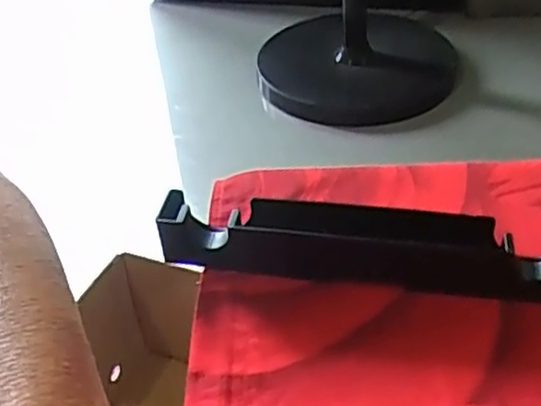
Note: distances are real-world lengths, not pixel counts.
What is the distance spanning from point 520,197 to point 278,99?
1.021 metres

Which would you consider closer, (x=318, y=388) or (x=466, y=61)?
(x=318, y=388)

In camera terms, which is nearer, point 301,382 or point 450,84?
point 301,382

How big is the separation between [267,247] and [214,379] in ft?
0.216

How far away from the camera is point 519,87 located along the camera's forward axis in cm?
138.4

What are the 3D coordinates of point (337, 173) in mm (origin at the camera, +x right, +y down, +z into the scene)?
(38, -17, 390)

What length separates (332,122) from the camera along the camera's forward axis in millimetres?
1324

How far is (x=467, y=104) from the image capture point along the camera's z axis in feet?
4.464

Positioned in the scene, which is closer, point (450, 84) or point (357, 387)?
point (357, 387)

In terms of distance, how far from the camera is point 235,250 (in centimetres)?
32.9

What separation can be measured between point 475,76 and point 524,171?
1.122 meters

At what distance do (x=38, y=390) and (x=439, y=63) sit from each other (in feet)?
4.577

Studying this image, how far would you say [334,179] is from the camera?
0.389 meters

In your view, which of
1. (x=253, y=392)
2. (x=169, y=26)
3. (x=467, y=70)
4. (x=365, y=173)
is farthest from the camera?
(x=169, y=26)

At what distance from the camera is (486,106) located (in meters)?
1.368

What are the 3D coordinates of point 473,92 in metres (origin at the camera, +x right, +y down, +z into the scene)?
(0.405, -0.220, 1.378)

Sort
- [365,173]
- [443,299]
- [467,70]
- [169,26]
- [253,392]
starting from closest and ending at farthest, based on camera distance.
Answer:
[253,392] < [443,299] < [365,173] < [467,70] < [169,26]

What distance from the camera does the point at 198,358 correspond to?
11.74 inches

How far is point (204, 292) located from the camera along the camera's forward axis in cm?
32.4

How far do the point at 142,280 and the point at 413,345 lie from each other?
0.561m

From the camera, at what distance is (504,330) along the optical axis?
301mm

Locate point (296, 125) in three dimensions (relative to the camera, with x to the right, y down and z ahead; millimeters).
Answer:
(49, -148, 1308)

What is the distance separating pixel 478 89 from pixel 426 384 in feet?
3.878
